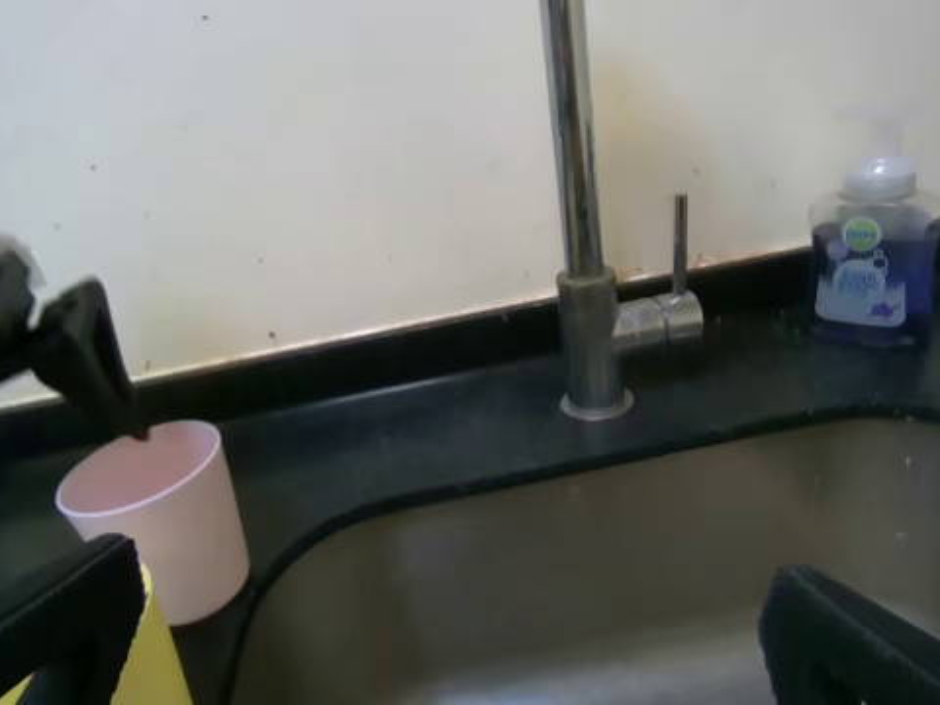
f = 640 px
Q: Relative to where the hand is now, is the blue soap bottle seen at (874, 247) left or right?
A: right
Q: Relative to where the hand is now, is the faucet seen at (582, 234) left or right?
A: right
Q: Relative to where the hand is now, is the pink cup seen at (165, 514) left or right?
A: left
Q: how far do the fingers have to go forward to get to the pink cup seen at (165, 514)
Use mm. Just the number.
A: 151
Q: Along the gripper's forward direction, how far do the fingertips have left to the blue soap bottle seen at (874, 247) (mm)? Just the number.
A: 339
Q: How far forward of the tool tip is the faucet seen at (582, 234), along the tool axis (mm)? Just the number.
A: 301
